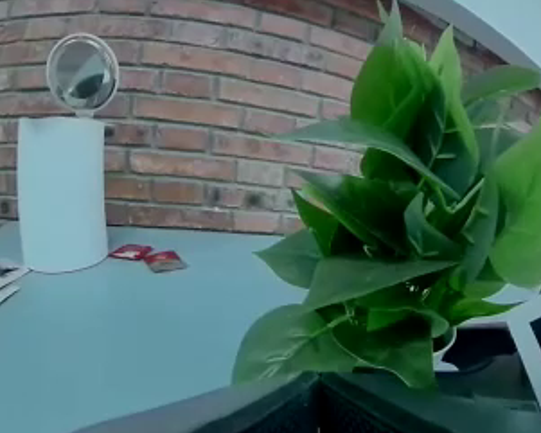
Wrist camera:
Seen from the camera, the surface at [105, 72] lies at a depth of 0.387 meters.
From the viewpoint of this photo, the surface at [254, 304] is 0.332 meters away.
The camera's distance to the surface at [218, 108] comes out to 0.574 meters.
Comparing how far the surface at [284, 159] and the surface at [166, 256] are from the camera, the nearer is the surface at [166, 256].
Straight-line distance, the surface at [74, 388] to the surface at [238, 430]: 0.200 meters.
Along the camera's viewing axis, the surface at [238, 430] is 0.060 meters out.
